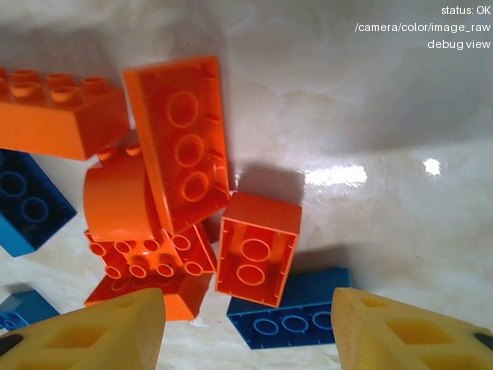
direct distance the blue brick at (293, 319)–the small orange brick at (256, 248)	2.0 inches
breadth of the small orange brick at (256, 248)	1.2 inches
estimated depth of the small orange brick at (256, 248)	5.2 inches
